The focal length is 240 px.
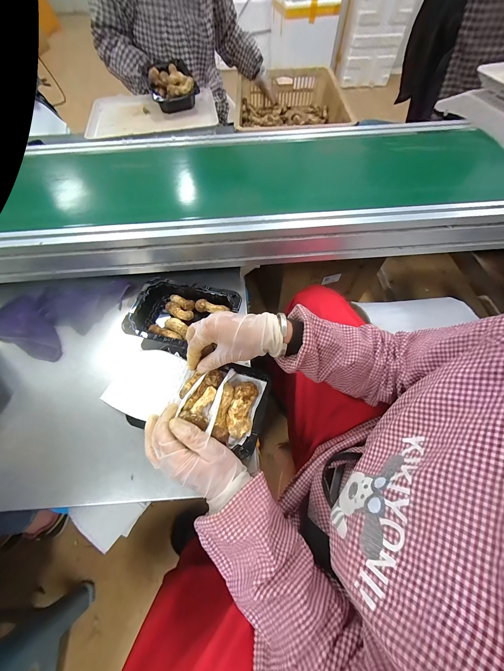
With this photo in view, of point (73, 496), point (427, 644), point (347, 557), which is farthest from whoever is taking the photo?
point (73, 496)

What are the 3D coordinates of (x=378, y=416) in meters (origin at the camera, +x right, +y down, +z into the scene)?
(0.201, 0.129, 0.383)

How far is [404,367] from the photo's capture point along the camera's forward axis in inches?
12.35

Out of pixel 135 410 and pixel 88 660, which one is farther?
pixel 88 660

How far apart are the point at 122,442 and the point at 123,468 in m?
0.038

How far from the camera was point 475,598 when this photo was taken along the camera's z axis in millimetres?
147

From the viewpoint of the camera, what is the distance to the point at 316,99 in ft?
3.637

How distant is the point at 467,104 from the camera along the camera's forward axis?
0.596 metres

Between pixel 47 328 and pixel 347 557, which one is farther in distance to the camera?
pixel 47 328

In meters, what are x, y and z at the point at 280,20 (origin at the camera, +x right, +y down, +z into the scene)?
(0.213, -2.370, 1.806)

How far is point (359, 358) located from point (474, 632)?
0.233 meters

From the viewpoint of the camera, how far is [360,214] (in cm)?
40.8

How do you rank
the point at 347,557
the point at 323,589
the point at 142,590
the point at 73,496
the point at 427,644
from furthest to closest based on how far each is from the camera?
the point at 142,590, the point at 73,496, the point at 323,589, the point at 347,557, the point at 427,644

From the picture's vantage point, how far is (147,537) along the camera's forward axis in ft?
2.296

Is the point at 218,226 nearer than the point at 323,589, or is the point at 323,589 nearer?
the point at 323,589

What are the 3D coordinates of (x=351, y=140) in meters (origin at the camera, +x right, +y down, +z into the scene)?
(0.221, -0.432, 0.532)

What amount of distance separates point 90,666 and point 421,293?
1.586 m

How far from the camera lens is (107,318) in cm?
45.7

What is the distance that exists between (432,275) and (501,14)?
0.746 m

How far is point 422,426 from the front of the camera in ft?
0.766

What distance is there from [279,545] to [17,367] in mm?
482

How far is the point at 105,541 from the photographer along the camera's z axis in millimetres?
480

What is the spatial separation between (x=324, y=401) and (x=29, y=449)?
0.465 meters
